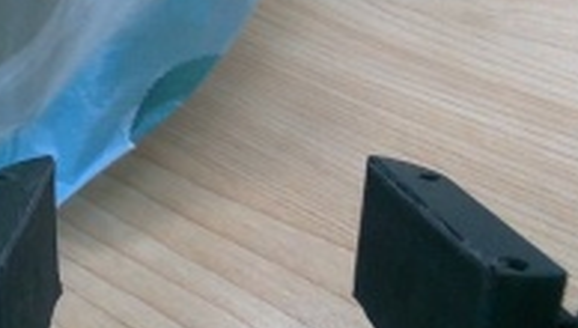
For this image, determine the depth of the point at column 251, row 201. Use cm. The depth of the point at column 251, row 201 is 18.2cm.
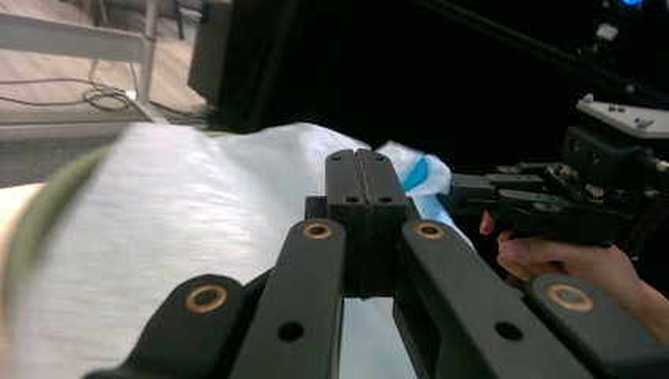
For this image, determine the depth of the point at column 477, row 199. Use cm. The depth of the point at column 477, row 199 is 24.3cm.
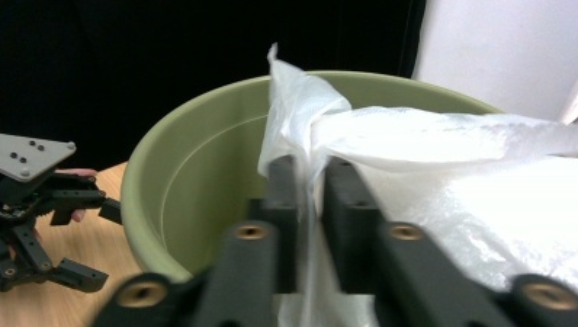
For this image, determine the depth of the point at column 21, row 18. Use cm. The depth of the point at column 21, row 18 is 73.5cm.
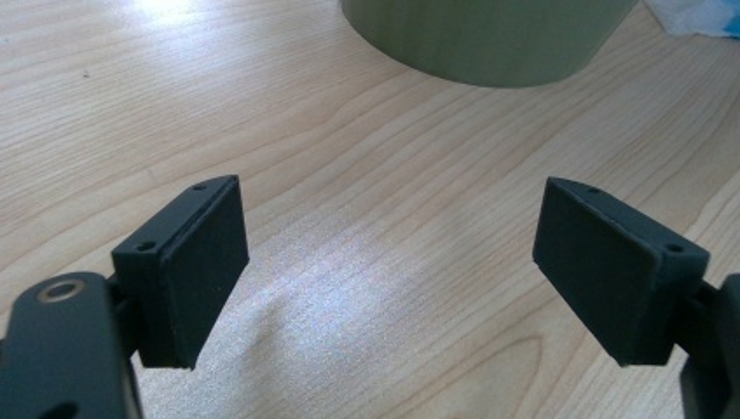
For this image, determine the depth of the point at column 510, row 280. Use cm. The depth of the point at column 510, row 280 is 13.8cm.
